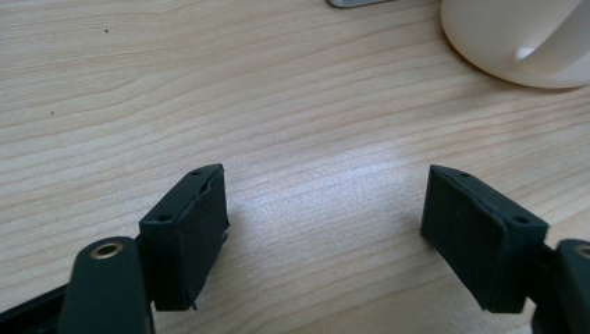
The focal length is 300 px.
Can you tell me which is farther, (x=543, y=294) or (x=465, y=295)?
(x=465, y=295)

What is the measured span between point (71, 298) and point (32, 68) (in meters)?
0.14

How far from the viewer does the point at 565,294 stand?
5.2 centimetres

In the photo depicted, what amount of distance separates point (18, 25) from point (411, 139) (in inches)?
8.06

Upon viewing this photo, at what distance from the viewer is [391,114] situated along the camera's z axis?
0.13 m

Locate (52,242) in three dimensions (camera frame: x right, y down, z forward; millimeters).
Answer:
(-81, 26, 101)

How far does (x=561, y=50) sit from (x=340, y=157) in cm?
7.8

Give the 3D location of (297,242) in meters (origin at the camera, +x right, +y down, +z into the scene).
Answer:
(0.001, 0.026, 0.101)

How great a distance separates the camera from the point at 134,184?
0.11 metres

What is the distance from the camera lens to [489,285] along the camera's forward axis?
6.5 centimetres

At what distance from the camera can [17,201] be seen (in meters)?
0.11

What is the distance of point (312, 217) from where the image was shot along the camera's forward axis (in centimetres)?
10.6

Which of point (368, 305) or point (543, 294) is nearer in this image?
point (543, 294)

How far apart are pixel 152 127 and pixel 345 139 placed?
80 mm

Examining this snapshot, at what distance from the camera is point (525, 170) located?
4.54 inches

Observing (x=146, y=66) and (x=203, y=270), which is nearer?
(x=203, y=270)

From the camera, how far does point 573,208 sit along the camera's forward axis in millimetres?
107
